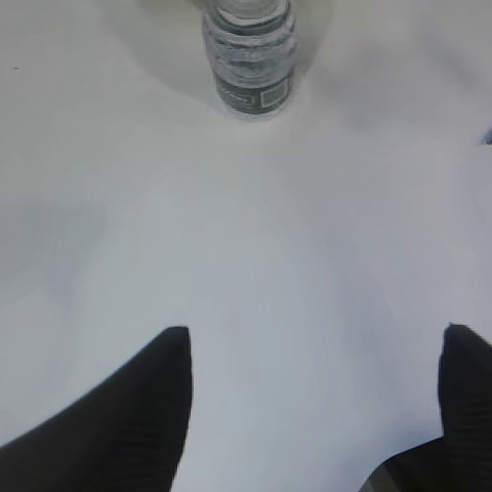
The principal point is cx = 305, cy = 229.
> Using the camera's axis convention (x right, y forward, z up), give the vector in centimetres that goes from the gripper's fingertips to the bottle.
(-3.3, 15.4, 13.7)
